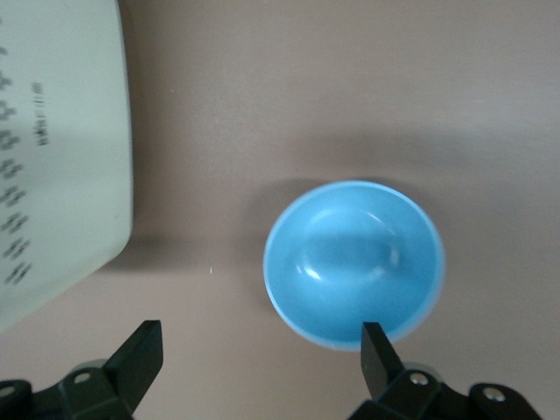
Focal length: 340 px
1. What lateral offset do the fingertips have to make up to be aligned with the blue bowl at (353, 262)? (in inches)
Right 2.8 in.
2. wrist cam: the blue bowl at (353, 262) above or below the jaws' center line, how far
(in inches)
Up 0.3 in.
